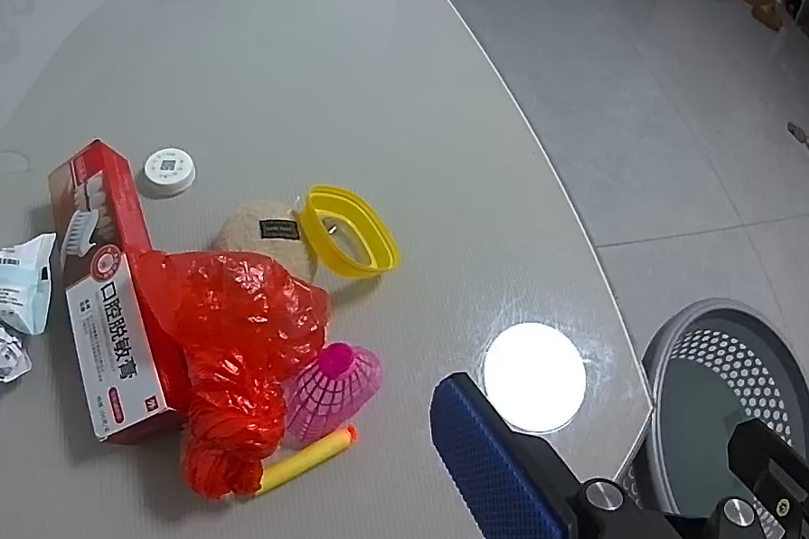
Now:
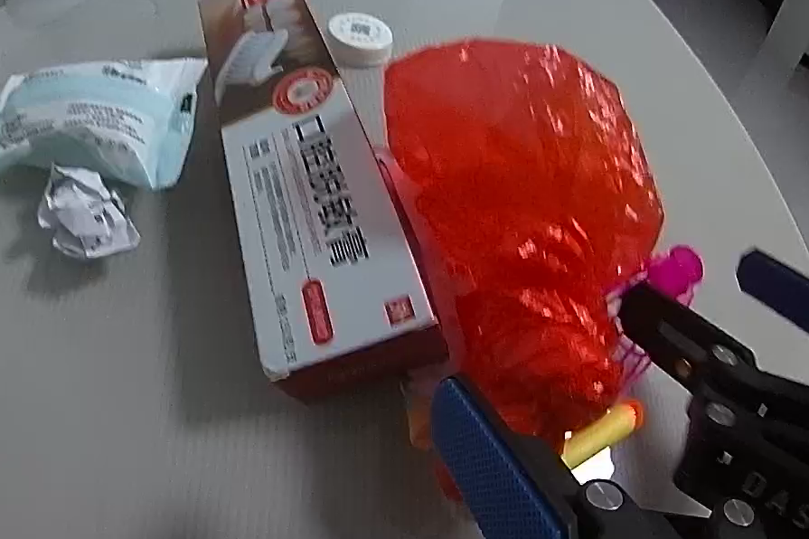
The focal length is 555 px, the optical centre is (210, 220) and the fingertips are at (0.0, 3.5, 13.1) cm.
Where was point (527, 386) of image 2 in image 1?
[214, 441]
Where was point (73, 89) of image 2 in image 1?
out of view
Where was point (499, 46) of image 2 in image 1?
[180, 257]
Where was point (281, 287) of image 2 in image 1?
[99, 391]
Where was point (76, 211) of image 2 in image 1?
out of view
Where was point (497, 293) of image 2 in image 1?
[195, 394]
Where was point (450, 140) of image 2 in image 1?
[161, 311]
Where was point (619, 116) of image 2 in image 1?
[268, 279]
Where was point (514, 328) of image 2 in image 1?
[204, 412]
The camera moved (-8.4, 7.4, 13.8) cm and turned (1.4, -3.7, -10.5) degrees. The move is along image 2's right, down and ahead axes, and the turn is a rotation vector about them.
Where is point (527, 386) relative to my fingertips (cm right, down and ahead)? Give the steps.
In image 1: (214, 441)
Lens distortion: too large to triangulate
Depth ≈ 12.2 cm
Right of the camera ≈ 8.2 cm
Down from the camera ≈ 4.3 cm
Offset = (right, down, depth) − fingertips = (8.2, 4.3, 12.2) − (0.0, 3.5, 13.1) = (8.2, 0.8, -0.9) cm
Would the fingertips close on that exact spot? no
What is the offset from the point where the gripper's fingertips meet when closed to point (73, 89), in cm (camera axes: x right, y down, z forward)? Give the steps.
In image 1: out of view, so can't triangulate
Depth ≈ 22.3 cm
Right of the camera ≈ -5.7 cm
Down from the camera ≈ -5.5 cm
Offset = (right, down, depth) − fingertips = (-5.7, -5.5, 22.3) − (0.0, 3.5, 13.1) = (-5.7, -9.0, 9.2) cm
Would the fingertips close on that exact spot? no
